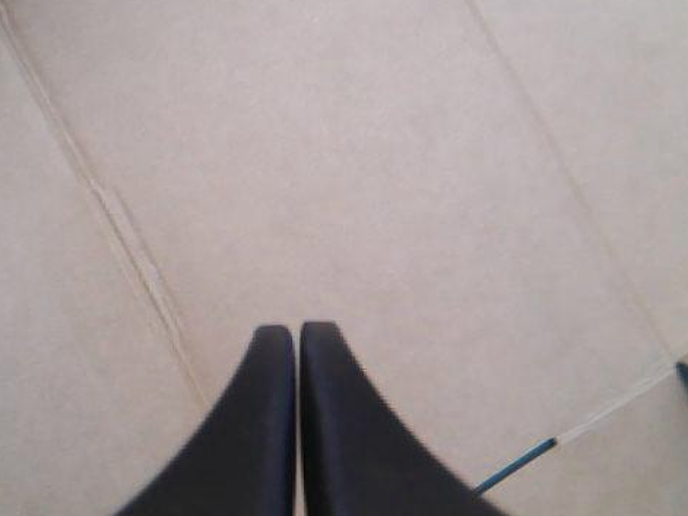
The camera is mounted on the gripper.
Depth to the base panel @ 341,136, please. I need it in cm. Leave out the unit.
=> 29.8
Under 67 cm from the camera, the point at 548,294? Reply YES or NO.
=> YES.
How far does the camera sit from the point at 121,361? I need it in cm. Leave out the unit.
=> 28.4
